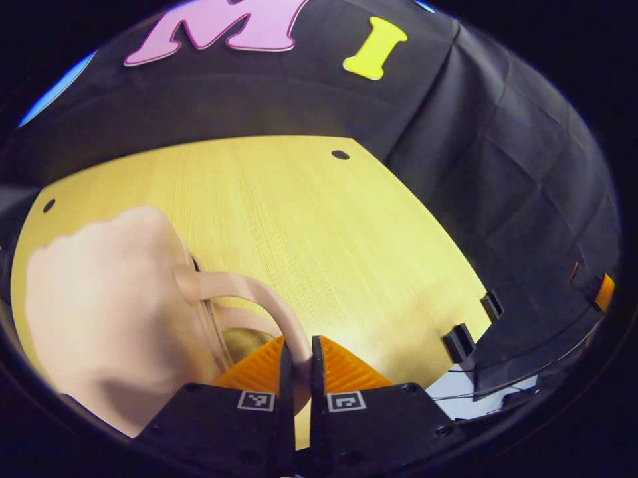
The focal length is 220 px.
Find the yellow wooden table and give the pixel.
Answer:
(304, 219)

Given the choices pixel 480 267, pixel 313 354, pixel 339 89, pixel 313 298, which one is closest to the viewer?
pixel 313 354

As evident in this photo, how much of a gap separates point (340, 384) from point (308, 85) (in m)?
0.600

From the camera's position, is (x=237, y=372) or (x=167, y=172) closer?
(x=237, y=372)

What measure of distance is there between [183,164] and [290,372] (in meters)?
0.480

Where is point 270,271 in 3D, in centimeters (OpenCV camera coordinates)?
(-7.0, 5.3, 29.8)

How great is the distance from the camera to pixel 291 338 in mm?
118

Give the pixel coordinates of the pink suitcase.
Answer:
[104, 305]

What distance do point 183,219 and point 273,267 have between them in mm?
180

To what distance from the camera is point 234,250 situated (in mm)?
300

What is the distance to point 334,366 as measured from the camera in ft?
0.313

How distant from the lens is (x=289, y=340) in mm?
117

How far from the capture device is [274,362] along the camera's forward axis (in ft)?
0.318

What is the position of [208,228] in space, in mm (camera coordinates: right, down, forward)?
(-177, -20, 308)

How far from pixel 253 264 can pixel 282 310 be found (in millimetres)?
183

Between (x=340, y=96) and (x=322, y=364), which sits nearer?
(x=322, y=364)

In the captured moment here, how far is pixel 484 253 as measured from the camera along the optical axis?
2.593 feet

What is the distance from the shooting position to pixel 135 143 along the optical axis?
30.7 centimetres

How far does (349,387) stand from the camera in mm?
74
